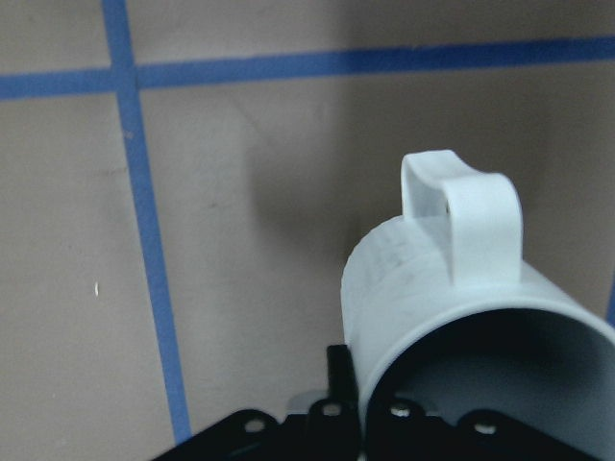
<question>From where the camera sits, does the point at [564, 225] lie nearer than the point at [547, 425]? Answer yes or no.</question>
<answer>No.</answer>
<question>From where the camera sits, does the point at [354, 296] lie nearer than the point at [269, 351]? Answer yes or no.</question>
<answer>Yes.</answer>
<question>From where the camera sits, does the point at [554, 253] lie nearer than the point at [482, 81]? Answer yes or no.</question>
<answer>No.</answer>
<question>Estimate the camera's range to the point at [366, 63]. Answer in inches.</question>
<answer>8</answer>
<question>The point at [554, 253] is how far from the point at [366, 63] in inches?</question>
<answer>5</answer>
